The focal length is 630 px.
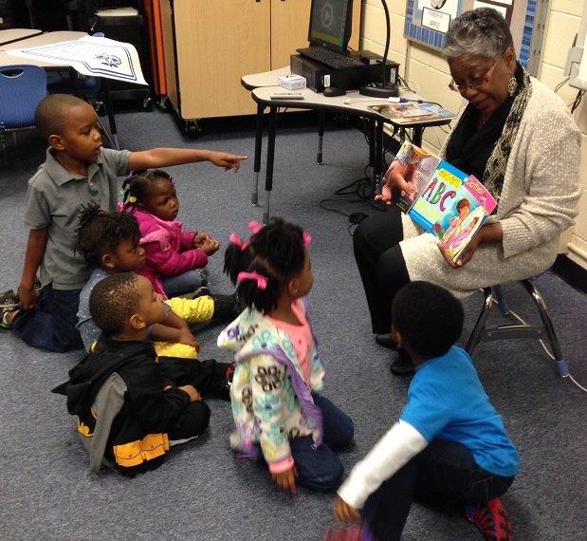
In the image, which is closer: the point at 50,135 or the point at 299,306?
the point at 299,306

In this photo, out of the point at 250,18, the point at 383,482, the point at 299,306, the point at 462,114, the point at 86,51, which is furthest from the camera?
the point at 250,18

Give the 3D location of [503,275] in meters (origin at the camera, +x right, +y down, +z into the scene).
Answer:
(0.63, 0.02, 1.90)

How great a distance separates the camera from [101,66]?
3340 mm

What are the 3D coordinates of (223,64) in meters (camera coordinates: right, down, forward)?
(-0.49, -1.45, 4.44)

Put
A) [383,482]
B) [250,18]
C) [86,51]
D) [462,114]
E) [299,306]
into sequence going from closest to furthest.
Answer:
[383,482] → [299,306] → [462,114] → [86,51] → [250,18]

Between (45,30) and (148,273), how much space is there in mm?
3469

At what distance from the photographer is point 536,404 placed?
2.03m

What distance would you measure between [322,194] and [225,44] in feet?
4.91

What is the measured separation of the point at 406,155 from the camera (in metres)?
2.11

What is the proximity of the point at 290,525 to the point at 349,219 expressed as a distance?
6.45 ft

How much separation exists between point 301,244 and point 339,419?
60 cm

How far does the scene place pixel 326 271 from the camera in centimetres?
285

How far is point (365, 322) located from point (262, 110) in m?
1.24

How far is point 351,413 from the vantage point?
2006 millimetres

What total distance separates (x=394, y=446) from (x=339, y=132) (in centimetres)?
365

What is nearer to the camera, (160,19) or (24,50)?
(24,50)

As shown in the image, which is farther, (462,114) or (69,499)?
(462,114)

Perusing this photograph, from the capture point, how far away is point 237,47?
4.42 meters

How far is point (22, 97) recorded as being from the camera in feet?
11.3

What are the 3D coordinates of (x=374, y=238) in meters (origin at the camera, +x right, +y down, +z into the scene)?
(0.28, -0.11, 2.22)

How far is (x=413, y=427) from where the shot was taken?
4.27 feet

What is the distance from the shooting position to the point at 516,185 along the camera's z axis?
6.05 ft
